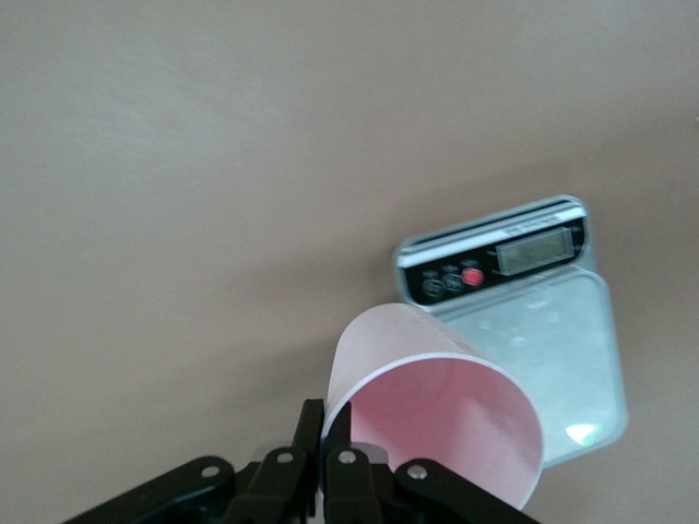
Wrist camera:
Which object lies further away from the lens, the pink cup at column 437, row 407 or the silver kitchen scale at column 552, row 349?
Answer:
The silver kitchen scale
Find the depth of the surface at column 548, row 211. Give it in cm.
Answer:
28.6 centimetres
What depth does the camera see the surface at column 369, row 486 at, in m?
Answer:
0.102 metres
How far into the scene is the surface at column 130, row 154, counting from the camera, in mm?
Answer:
267 millimetres
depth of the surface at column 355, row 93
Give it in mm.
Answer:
280 millimetres
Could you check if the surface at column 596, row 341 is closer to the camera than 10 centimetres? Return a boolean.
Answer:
False
